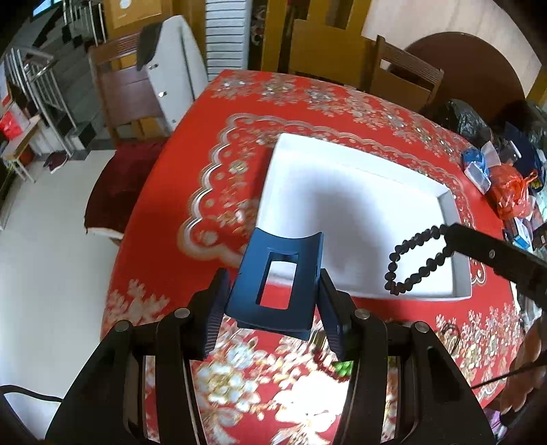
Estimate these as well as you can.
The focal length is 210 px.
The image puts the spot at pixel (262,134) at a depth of 33.1 centimetres.
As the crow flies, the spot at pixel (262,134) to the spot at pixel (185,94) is 53.0 centimetres.
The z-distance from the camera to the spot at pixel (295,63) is 74.4 centimetres.
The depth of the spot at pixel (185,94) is 62.2 centimetres.
